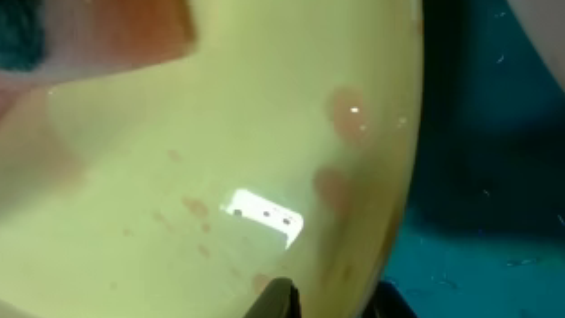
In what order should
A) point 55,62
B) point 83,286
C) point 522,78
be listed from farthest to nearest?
point 83,286 > point 55,62 > point 522,78

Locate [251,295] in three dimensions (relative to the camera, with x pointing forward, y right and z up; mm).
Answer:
(121, -6, -27)

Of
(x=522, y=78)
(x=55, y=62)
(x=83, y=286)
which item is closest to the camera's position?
(x=522, y=78)

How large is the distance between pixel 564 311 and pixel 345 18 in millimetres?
66

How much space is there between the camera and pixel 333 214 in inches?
4.08

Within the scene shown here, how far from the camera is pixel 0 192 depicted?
0.474ft

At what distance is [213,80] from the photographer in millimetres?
108

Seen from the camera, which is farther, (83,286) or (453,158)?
(83,286)

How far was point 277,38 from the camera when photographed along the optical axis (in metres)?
0.10

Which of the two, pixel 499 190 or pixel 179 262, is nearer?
pixel 499 190

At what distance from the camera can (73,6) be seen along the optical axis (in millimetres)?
108

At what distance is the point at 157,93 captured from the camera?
114 mm

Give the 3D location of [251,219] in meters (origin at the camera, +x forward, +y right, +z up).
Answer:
(0.115, -0.006, -0.011)

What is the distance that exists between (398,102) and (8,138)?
91mm

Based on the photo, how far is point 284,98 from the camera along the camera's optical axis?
103mm

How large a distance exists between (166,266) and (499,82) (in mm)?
79

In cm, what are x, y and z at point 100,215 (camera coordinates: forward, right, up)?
(13.4, -4.0, -1.2)

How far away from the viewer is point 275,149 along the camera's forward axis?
0.11 metres

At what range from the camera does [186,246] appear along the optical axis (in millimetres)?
126

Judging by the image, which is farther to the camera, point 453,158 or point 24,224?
point 24,224

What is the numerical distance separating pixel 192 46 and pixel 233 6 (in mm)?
12
